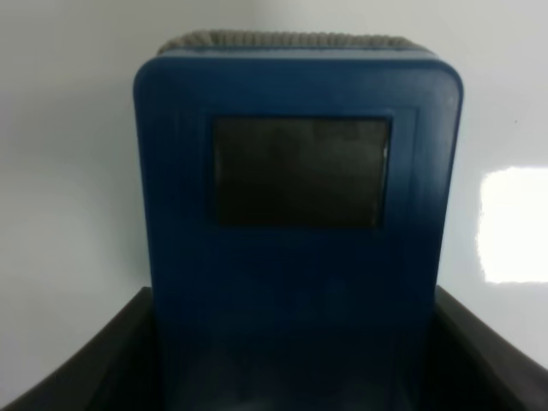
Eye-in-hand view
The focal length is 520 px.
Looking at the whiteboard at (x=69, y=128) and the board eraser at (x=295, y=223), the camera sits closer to the board eraser.
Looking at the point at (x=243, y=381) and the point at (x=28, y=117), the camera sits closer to the point at (x=243, y=381).
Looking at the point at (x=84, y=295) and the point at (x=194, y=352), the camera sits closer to the point at (x=194, y=352).
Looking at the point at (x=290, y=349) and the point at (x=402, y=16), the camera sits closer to the point at (x=290, y=349).
